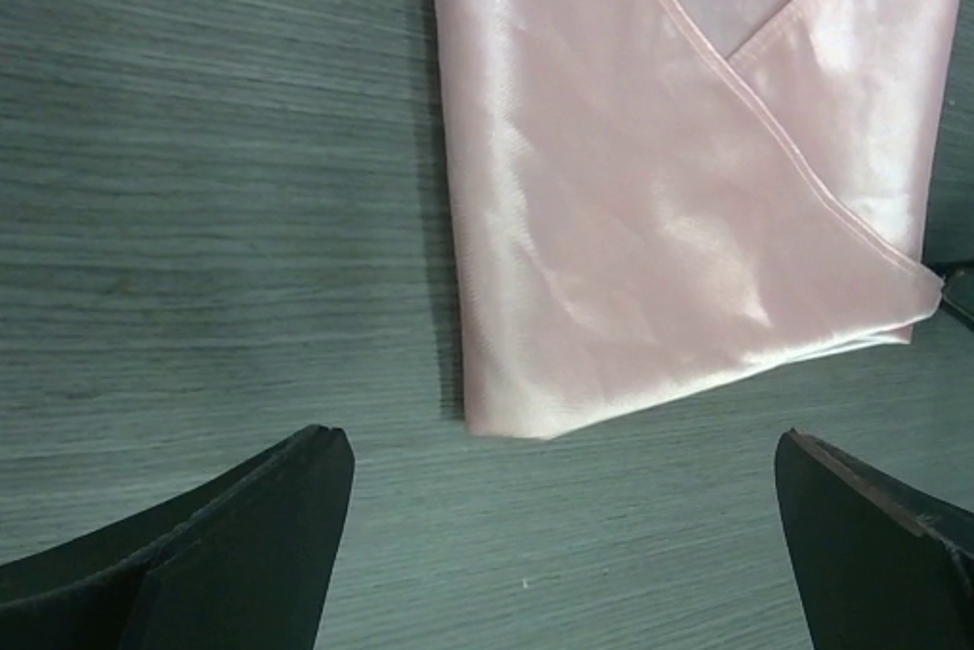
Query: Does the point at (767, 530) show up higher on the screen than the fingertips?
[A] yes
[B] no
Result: B
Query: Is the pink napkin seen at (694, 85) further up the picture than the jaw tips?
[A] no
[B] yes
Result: B
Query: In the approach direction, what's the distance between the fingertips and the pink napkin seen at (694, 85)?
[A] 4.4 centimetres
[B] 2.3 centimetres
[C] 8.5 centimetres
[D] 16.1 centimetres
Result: D
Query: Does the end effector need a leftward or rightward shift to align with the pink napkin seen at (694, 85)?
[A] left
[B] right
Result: B
